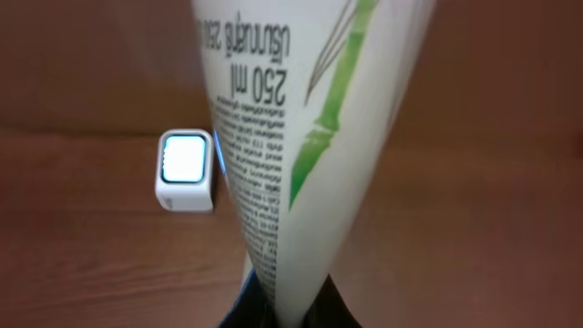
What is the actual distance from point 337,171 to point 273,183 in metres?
0.013

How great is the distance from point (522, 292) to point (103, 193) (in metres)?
0.719

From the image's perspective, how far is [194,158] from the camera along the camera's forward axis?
0.489 m

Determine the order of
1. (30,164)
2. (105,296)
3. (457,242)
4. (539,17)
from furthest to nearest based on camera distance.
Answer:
(30,164), (457,242), (105,296), (539,17)

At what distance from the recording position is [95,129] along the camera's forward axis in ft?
2.019

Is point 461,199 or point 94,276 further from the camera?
point 461,199

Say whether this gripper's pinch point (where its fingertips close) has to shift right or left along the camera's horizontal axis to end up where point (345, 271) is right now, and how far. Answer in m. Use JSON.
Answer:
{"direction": "right", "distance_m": 0.090}

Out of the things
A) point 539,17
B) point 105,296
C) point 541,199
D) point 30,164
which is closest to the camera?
point 539,17

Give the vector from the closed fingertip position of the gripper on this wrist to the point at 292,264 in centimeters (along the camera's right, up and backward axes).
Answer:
(0.1, 1.3, 3.0)

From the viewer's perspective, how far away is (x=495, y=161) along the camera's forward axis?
0.568 m

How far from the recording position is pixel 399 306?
0.438 m

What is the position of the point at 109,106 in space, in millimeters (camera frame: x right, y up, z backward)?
(-336, 106, -551)

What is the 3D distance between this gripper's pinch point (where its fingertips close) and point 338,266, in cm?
40.4

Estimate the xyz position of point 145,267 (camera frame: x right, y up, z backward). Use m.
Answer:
(-0.231, -0.168, -0.472)

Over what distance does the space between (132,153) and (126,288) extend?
0.846 feet

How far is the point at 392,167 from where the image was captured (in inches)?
22.18

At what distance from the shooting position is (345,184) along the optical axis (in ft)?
0.202

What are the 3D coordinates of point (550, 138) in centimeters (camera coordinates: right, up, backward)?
(53.1, 4.8, -59.3)

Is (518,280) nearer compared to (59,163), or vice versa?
(518,280)

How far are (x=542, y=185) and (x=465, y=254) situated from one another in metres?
0.221

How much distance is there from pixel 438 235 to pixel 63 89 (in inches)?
27.56

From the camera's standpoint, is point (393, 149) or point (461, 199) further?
point (393, 149)

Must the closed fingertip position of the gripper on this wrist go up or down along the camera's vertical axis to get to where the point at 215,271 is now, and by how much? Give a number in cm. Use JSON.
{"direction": "down", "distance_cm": 13.7}

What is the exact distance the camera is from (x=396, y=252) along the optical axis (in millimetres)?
479

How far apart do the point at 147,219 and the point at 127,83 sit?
23.7 cm

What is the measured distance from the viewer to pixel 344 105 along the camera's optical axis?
56 millimetres

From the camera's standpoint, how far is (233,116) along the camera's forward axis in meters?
0.059
